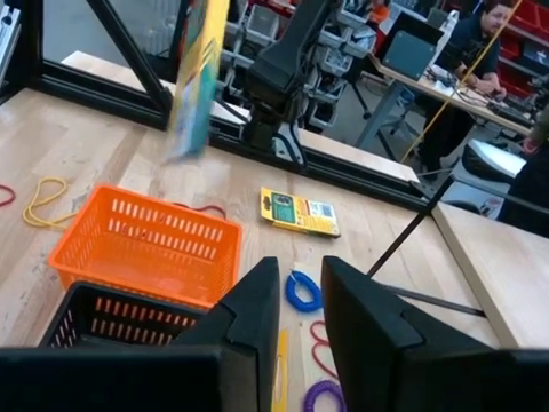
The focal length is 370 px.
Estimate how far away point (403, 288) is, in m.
0.510
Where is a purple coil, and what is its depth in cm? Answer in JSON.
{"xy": [323, 387], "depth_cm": 34.8}
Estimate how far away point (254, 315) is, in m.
0.068
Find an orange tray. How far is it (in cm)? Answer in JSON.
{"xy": [144, 246], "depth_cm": 40.2}
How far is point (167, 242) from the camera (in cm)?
40.4
